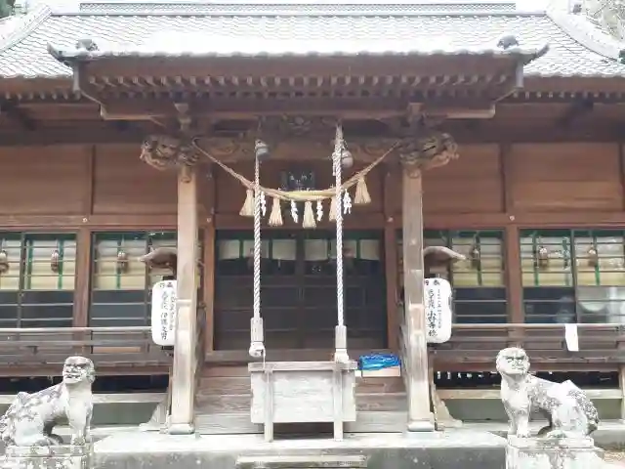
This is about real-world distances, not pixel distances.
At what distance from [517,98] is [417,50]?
2609 mm

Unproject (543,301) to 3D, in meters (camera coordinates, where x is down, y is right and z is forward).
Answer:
(1.16, 4.00, 11.20)

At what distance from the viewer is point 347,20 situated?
16.3 m

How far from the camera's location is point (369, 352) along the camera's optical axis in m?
10.8

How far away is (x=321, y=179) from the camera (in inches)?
436

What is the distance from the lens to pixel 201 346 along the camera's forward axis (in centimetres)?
1022

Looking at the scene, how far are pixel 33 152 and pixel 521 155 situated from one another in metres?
8.49

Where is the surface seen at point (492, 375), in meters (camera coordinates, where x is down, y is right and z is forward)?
(2.34, 2.99, 10.73)

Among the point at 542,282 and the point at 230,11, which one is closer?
the point at 542,282

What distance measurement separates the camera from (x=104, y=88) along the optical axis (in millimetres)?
8398

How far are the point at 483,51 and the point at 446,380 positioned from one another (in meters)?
5.44

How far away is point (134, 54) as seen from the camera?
7.80 metres

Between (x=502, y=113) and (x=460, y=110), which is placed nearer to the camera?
(x=460, y=110)

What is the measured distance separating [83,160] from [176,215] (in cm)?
189

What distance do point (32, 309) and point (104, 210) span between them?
6.70 ft

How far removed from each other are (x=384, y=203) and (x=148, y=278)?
425 centimetres

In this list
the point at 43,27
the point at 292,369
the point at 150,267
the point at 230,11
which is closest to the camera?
the point at 292,369

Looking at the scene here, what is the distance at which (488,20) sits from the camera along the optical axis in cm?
1595

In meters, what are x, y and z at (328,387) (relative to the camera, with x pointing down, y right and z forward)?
(2.00, 0.21, 8.46)

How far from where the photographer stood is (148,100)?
8914mm

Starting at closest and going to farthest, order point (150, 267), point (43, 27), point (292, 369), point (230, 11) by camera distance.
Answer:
point (292, 369) → point (150, 267) → point (43, 27) → point (230, 11)

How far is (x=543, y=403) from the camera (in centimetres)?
744
